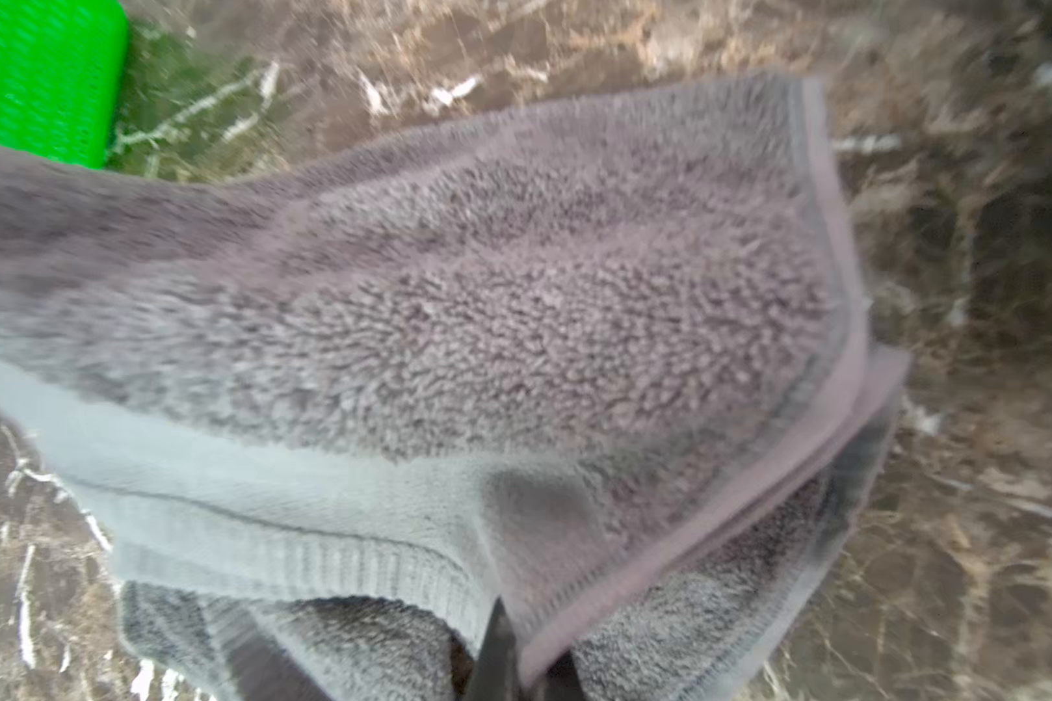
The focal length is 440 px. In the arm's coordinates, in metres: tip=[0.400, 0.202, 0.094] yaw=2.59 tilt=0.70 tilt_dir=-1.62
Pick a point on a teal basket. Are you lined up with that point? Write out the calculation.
Teal basket: at (11, 48)
Where the gripper would land, going straight down: (596, 535)
Gap right in the image ≈ -0.322 m
Gap up in the image ≈ 0.249 m
Image right, in the arm's axes = (cos(yaw), sin(yaw)) = (cos(2.59), sin(2.59)) = (-0.852, 0.524)
Image up, in the arm's axes = (-sin(yaw), cos(yaw)) = (-0.524, -0.852)
Move = gap right * image right + gap up * image up = -0.322 * (-0.852, 0.524) + 0.249 * (-0.524, -0.852) = (0.144, -0.381) m
Goal = tip + move = (0.400, 0.202) + (0.144, -0.381) = (0.544, -0.179) m
Distance to move = sqrt(0.144^2 + (-0.381)^2) = 0.407 m
Lined up (within 0.02 m)? 0.407 >= 0.02, so no
